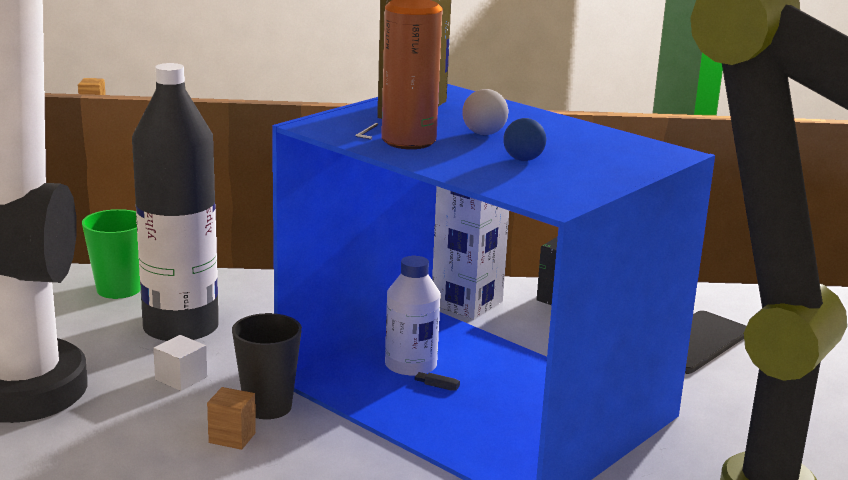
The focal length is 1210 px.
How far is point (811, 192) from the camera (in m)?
1.922
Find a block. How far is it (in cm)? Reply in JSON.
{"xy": [180, 362], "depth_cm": 127.2}
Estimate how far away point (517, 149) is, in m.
1.107
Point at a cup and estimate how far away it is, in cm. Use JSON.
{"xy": [113, 252], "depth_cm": 145.0}
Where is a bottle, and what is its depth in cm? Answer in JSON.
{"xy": [412, 319], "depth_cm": 129.7}
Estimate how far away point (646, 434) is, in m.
1.227
